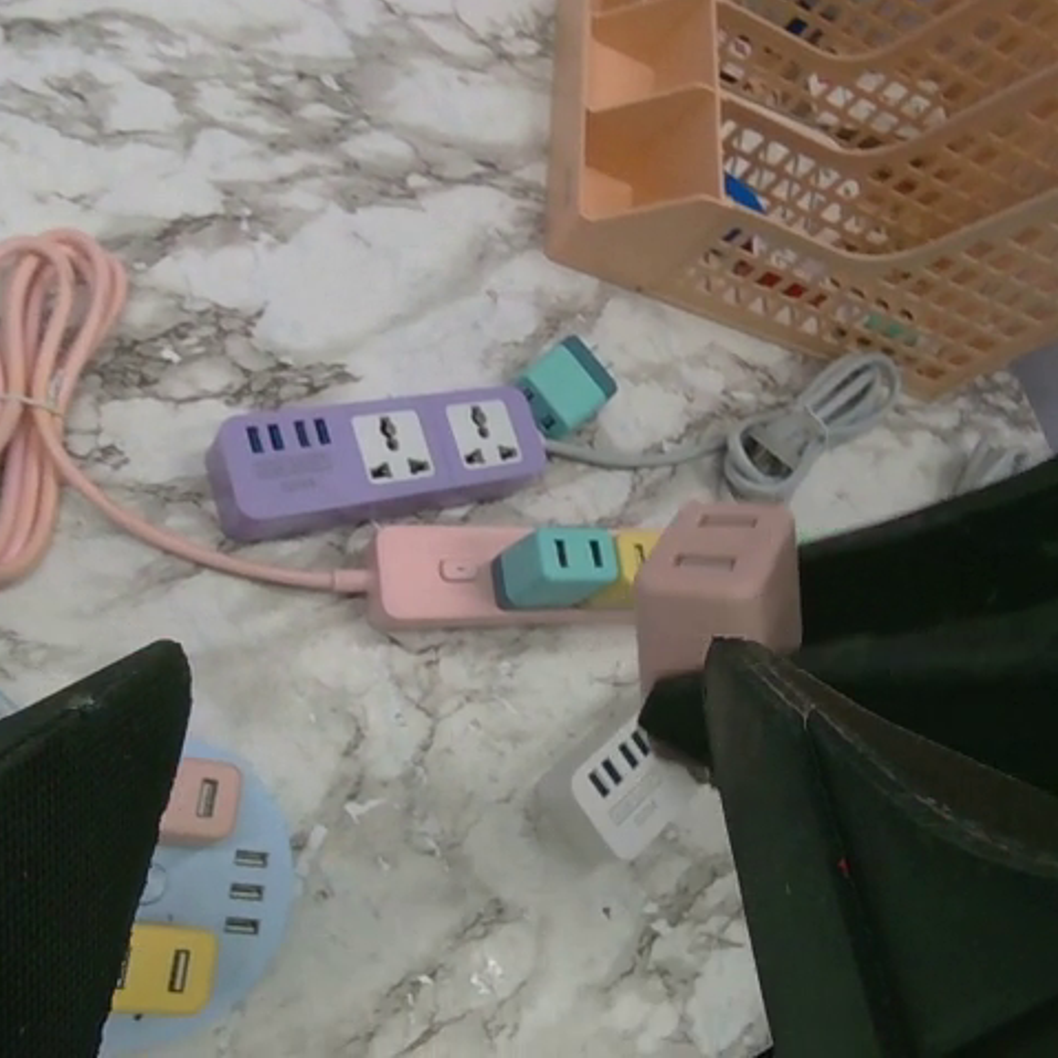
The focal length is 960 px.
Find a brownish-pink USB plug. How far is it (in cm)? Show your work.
Position in the image: (206, 787)
Edge pixels: (193, 845), (211, 761)
Size in the image = √((211 − 193)² + (845 − 761)²) = 86 px
True size ≈ 2.7 cm
Depth = focal length × true size / size in the image = 960 × 2.7 / 86 = 30.1 cm
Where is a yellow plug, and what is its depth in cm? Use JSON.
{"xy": [168, 970], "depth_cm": 29.7}
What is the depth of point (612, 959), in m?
0.444
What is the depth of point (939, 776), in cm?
9.0
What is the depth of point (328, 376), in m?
0.475
